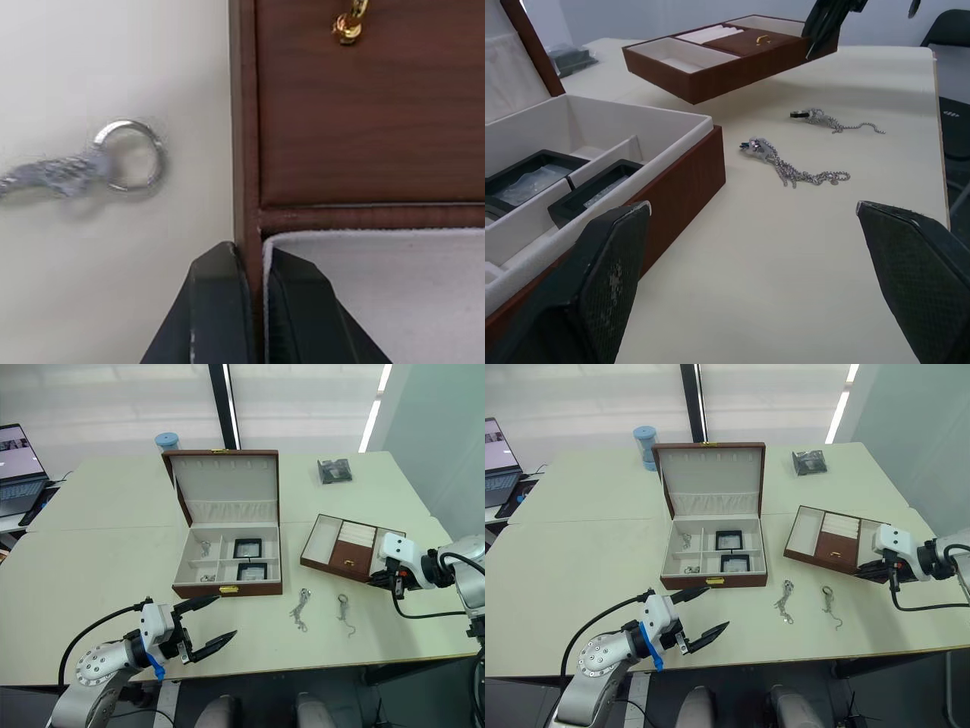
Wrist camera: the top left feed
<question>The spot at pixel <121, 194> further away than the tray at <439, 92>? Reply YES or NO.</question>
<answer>YES</answer>
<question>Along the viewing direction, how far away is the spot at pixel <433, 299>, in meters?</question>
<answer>0.099</answer>
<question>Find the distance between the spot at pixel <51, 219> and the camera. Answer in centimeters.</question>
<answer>14.8</answer>
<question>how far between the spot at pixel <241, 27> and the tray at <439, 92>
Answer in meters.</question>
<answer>0.038</answer>
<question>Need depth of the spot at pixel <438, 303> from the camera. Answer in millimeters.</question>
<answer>99</answer>
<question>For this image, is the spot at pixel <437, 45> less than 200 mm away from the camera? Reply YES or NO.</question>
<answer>YES</answer>
